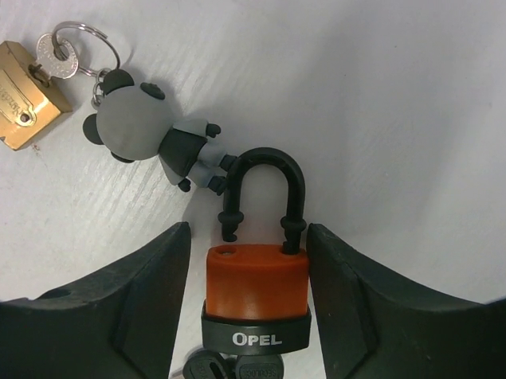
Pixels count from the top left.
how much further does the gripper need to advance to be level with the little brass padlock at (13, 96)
Approximately 2.0 cm.
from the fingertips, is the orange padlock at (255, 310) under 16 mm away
No.
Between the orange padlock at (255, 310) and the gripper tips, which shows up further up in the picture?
The gripper tips.
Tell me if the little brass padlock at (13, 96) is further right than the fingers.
No.
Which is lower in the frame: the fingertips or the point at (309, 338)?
The point at (309, 338).
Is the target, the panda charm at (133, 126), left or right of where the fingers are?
Left.
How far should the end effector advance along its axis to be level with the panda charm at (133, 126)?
Approximately 1.3 cm.
